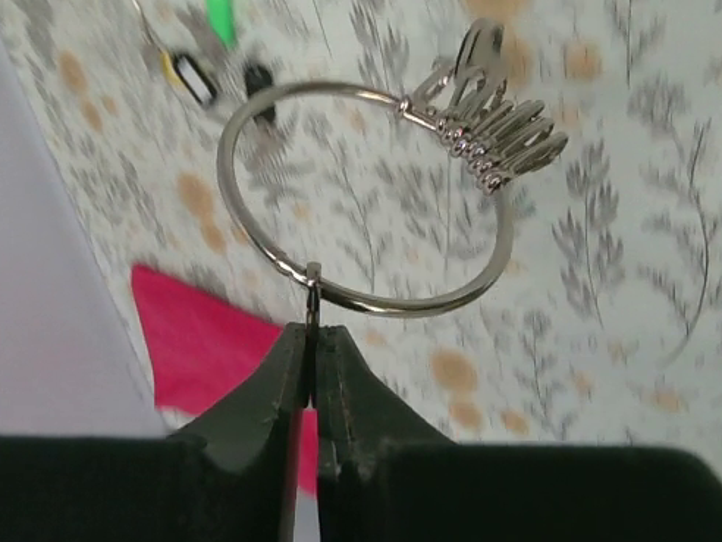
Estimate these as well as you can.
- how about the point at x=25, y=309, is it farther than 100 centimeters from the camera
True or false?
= false
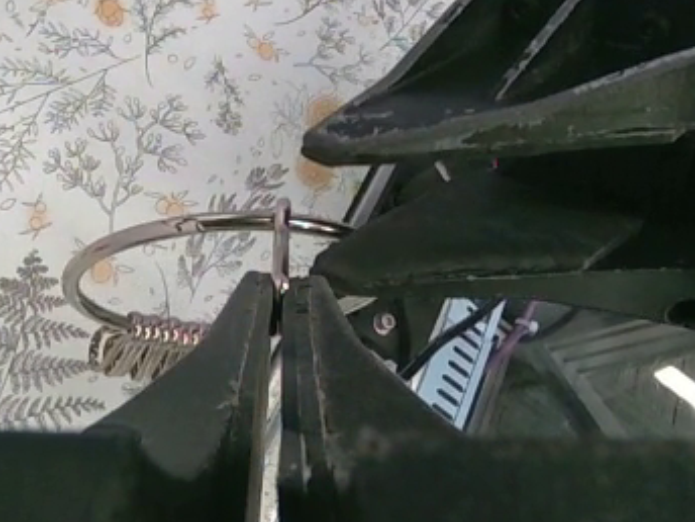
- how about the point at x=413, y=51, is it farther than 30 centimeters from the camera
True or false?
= false
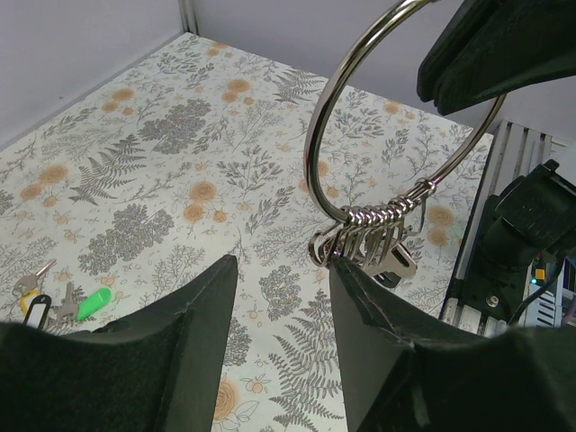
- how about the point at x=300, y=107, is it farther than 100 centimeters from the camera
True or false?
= false
